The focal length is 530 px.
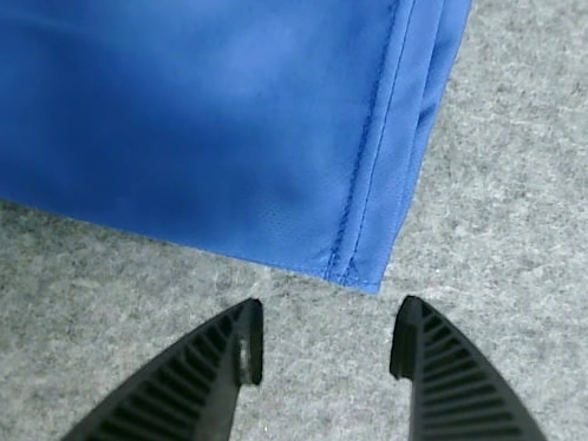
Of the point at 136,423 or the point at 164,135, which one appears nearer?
the point at 136,423

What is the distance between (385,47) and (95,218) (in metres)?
0.115

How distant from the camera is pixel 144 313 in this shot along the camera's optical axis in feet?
0.619

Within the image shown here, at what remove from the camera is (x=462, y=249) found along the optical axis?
0.190 m

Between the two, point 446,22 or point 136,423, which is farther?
point 446,22

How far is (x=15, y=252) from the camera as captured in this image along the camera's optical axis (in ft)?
0.622

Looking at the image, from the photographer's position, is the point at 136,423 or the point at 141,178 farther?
the point at 141,178

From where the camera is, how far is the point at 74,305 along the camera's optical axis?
7.45 inches

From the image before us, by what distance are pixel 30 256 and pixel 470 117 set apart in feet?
0.535

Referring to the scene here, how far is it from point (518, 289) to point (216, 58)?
0.441 feet

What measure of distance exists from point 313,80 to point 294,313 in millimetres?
82

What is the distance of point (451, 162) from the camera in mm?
192

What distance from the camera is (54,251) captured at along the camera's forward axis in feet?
0.622

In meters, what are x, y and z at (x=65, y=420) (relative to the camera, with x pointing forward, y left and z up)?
(0.188, 0.078, -0.069)

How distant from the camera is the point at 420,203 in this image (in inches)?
7.51

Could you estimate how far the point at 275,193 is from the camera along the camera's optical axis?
182 mm

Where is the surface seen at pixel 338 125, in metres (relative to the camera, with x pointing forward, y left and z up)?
(0.183, -0.015, 0.033)

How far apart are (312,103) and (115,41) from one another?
0.071 metres

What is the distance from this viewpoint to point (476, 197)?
191mm

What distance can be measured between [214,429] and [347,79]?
0.413 feet

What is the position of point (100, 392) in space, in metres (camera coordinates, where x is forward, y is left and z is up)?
(0.189, 0.066, -0.059)
